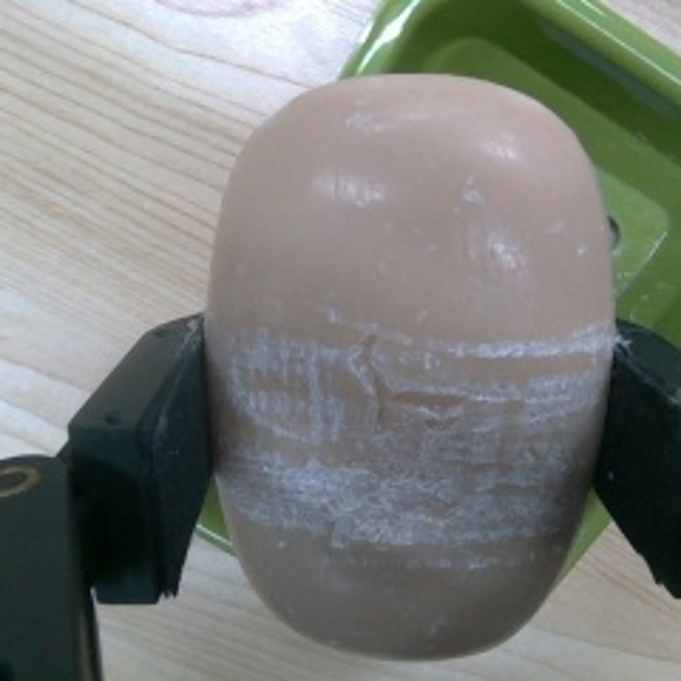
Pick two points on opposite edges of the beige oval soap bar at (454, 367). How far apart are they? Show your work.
Real size ≈ 5.6 cm
Edges: (208, 367), (608, 367)
Size in the image = 608 − 208 = 400 px
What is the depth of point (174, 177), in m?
0.15
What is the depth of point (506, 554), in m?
0.09
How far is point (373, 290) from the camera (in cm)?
7.4
